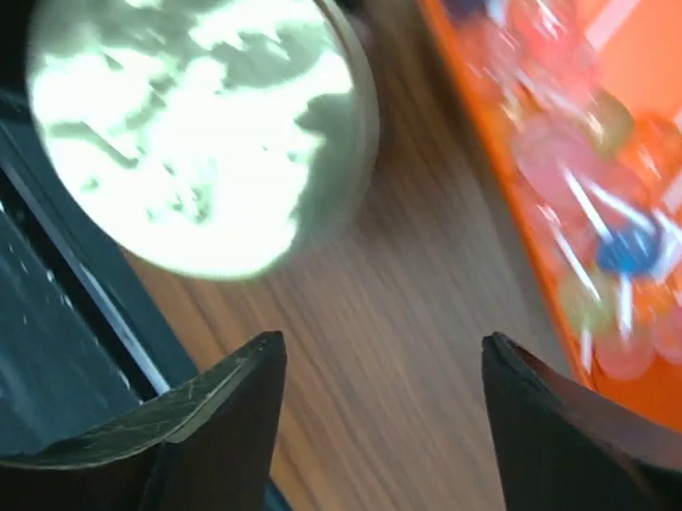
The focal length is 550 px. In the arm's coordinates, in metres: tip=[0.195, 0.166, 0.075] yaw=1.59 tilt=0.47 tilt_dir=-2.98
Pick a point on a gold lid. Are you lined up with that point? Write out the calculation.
Gold lid: pixel (202, 90)
Spot straight below the gripper: (396, 252)
Error right in the picture ≈ -0.041 m
Error up in the picture ≈ 0.066 m
Picture right, in the arm's axes = (cos(yaw), sin(yaw)) = (cos(1.59), sin(1.59)) = (-0.019, 1.000)
Picture up, in the arm's axes = (-sin(yaw), cos(yaw)) = (-1.000, -0.019)
Move = error right * picture right + error up * picture up = -0.041 * (-0.019, 1.000) + 0.066 * (-1.000, -0.019) = (-0.065, -0.042) m
Goal = tip + move = (0.195, 0.166) + (-0.065, -0.042) = (0.130, 0.124) m
Length of the move = sqrt((-0.065)^2 + (-0.042)^2) = 0.077 m
Lined up (within 0.02 m)? 0.077 >= 0.02, so no
